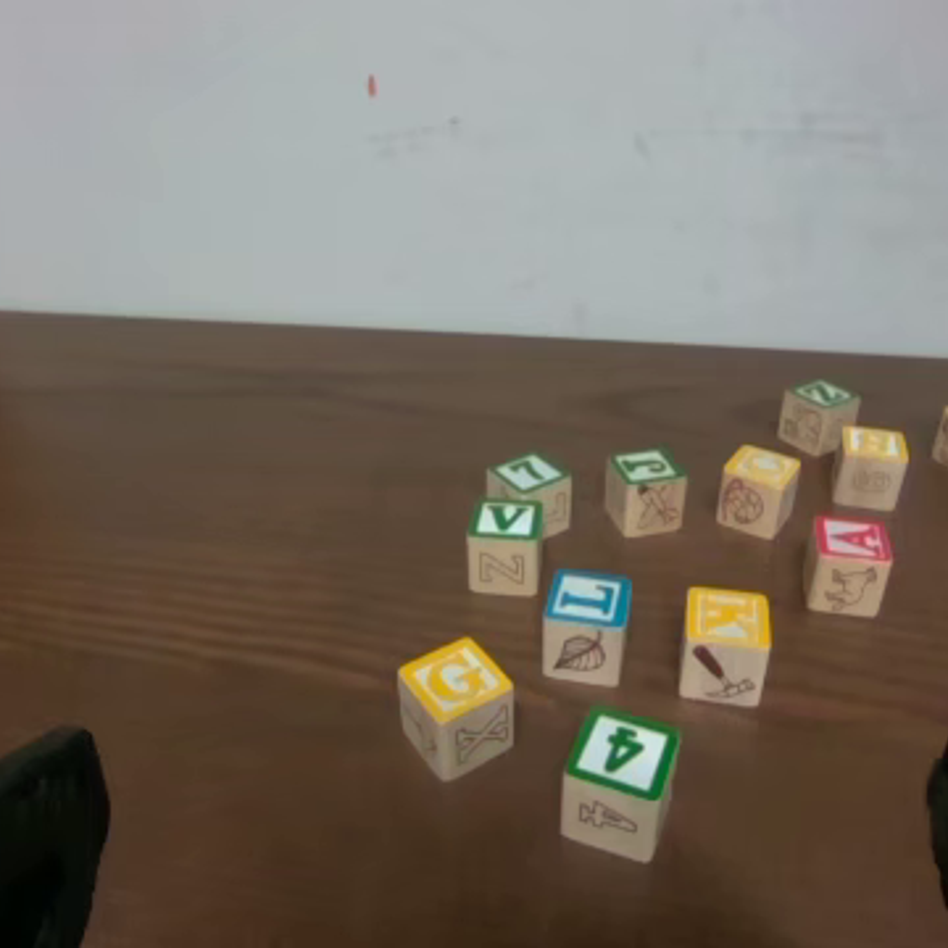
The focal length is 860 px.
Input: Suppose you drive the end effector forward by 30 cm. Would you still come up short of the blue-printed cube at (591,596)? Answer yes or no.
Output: no
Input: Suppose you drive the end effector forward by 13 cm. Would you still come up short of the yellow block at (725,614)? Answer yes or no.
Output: yes
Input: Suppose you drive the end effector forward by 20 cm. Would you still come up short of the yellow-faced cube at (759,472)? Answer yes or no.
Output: yes
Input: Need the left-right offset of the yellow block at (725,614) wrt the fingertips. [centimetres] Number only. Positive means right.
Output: 8.0
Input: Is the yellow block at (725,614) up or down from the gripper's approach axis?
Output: down
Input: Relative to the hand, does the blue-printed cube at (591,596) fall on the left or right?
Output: right
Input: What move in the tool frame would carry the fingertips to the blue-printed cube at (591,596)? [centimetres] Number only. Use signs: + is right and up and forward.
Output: (3.1, -11.3, 20.3)
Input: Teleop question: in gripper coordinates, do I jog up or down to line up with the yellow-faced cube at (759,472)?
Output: down
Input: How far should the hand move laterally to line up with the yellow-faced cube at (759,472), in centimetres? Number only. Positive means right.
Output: 11.6
